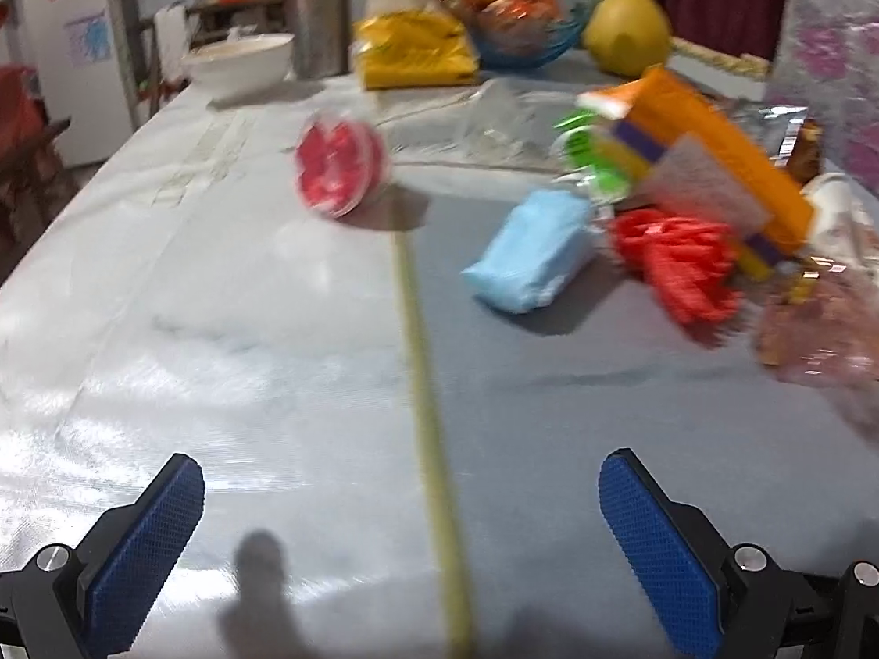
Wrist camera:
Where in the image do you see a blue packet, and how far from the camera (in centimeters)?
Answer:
[531, 262], 18.0 cm
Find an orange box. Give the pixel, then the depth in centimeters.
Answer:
[715, 149], 16.5 cm
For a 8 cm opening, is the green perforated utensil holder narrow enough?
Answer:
I can't answer that: there isn't a green perforated utensil holder in the photo.
